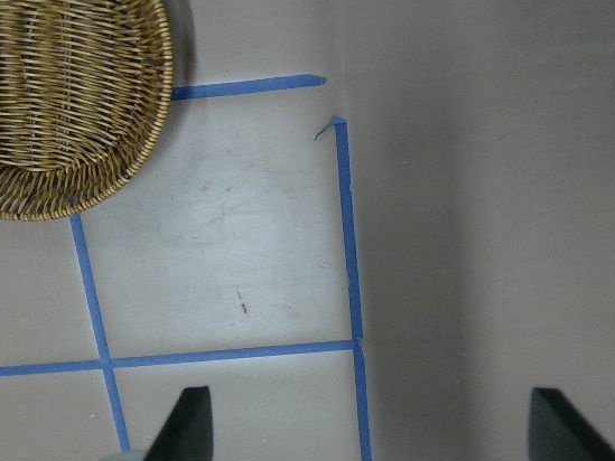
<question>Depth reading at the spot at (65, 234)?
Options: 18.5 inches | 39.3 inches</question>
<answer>18.5 inches</answer>
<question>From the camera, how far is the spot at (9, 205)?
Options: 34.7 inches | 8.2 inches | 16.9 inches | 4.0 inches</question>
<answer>16.9 inches</answer>
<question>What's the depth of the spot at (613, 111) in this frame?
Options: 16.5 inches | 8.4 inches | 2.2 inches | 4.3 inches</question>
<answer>16.5 inches</answer>
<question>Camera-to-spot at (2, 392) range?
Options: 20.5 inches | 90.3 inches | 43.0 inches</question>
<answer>20.5 inches</answer>
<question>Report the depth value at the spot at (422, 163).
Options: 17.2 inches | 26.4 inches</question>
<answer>17.2 inches</answer>
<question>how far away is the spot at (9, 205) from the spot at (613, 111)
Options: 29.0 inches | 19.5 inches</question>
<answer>19.5 inches</answer>
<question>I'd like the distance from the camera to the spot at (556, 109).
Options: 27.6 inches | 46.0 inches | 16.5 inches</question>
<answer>16.5 inches</answer>
